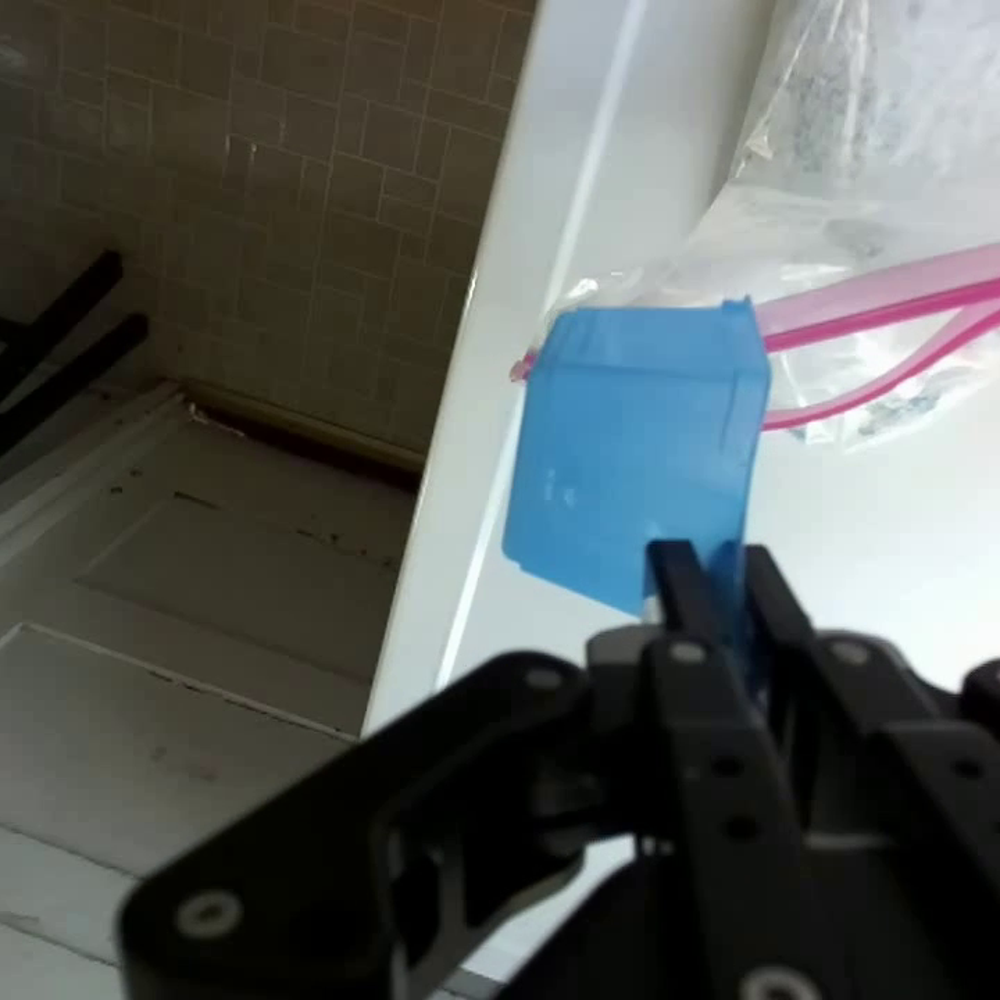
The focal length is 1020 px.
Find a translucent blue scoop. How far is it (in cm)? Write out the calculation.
Location: (638, 436)
Endpoints: (612, 607), (660, 308)
Size in pixels = sqrt((660 - 612)^2 + (607 - 308)^2) = 303 px
Real size: about 5.2 cm
Distance from the camera = focal length * real size / size in pixels = 1020 * 5.2 / 303 = 17.5 cm
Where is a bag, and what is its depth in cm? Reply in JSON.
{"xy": [914, 138], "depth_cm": 37.1}
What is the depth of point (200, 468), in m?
1.497
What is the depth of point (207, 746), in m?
1.070
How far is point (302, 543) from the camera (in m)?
1.415
